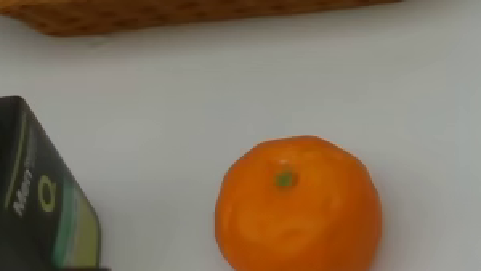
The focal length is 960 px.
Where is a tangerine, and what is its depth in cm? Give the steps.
Pixel: (299, 217)
Edges: (214, 221), (382, 221)
Apparent size = 382 - 214 = 168 px
Actual size ~ 7.2 cm
Distance from the camera = focal length * actual size / apparent size = 960 * 7.2 / 168 = 41.1 cm
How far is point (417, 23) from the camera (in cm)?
52.8
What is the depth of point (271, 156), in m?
0.413
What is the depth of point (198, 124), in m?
0.502
